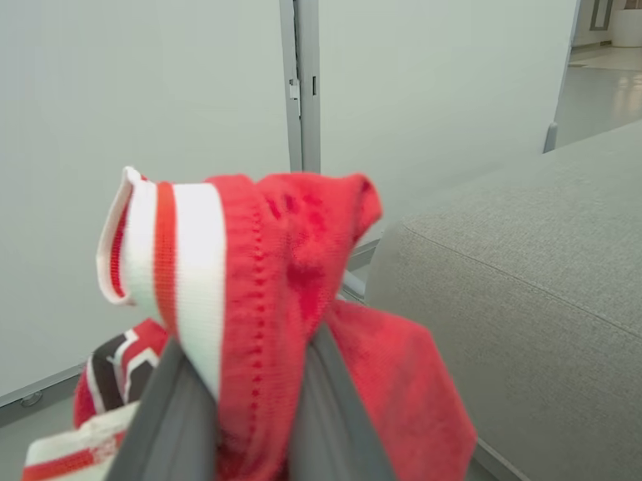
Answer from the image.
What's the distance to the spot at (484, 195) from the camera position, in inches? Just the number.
23.9
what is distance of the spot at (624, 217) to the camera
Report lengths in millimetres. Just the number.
520
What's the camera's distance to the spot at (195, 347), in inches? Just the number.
2.7
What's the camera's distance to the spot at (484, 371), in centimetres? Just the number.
50.0
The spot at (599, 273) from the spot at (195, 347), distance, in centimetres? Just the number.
48.1
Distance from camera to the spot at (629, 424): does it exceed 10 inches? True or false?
True
